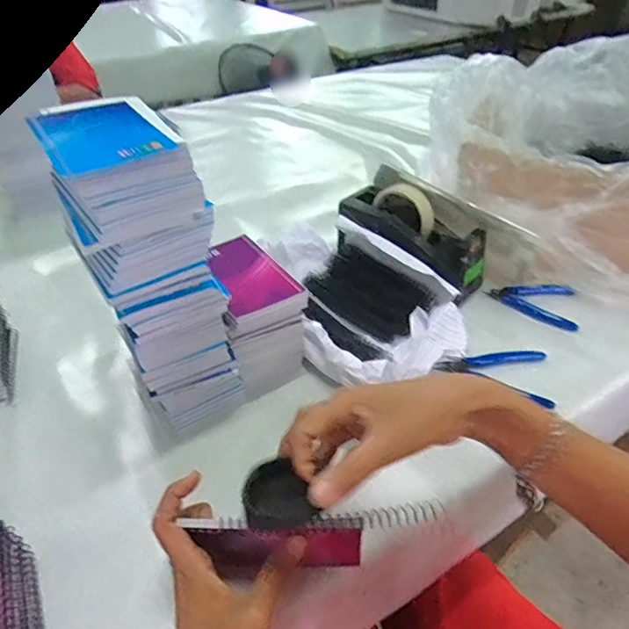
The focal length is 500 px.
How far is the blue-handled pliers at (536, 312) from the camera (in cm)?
66.3
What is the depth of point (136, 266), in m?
0.407
